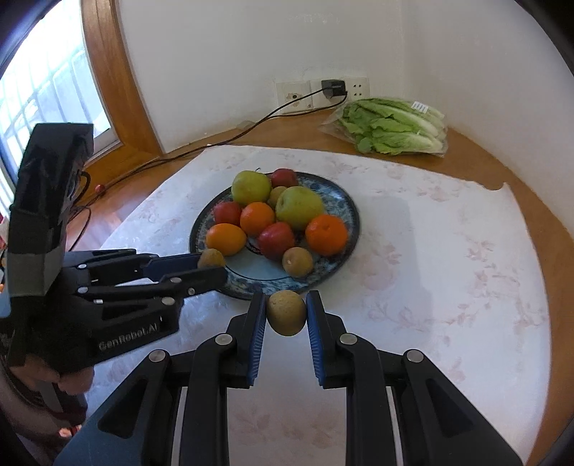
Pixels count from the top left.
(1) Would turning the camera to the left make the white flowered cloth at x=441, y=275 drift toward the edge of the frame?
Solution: Yes.
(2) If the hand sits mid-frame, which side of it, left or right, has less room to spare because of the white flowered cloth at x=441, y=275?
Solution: Right.
